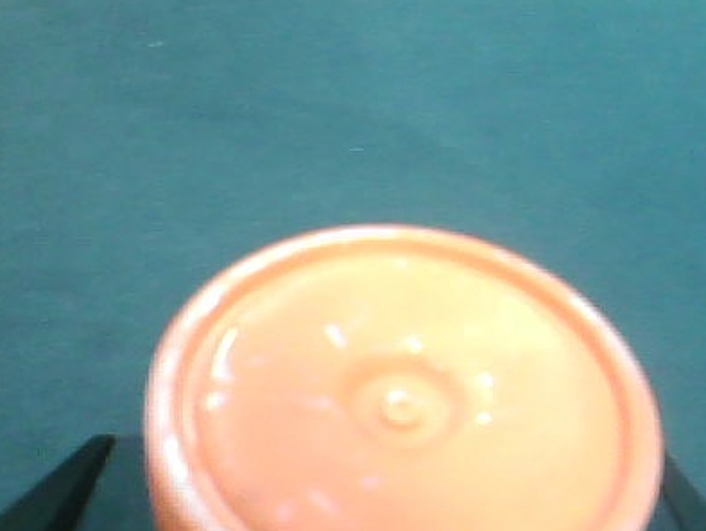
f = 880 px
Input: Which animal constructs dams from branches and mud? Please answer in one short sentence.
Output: The beaver constructs dams from branches and mud.
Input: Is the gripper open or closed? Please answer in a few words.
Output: It is open.
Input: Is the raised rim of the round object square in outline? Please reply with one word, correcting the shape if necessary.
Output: Circular.
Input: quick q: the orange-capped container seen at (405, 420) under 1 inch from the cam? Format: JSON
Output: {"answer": false}
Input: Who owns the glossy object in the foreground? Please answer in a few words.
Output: The photo cannot show that.
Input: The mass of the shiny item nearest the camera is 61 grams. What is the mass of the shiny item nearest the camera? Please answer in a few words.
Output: 61 grams.
